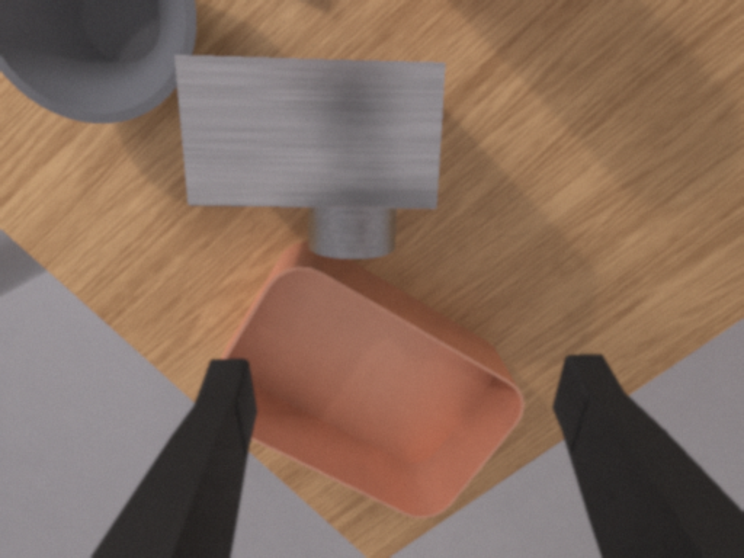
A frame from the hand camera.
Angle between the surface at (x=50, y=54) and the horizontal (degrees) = 58
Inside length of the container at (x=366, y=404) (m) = 0.165
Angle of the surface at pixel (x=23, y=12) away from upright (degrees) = 32
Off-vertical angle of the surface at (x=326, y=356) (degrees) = 90
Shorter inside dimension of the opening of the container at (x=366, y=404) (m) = 0.108
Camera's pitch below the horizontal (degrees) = 71
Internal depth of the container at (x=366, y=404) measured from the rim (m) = 0.052
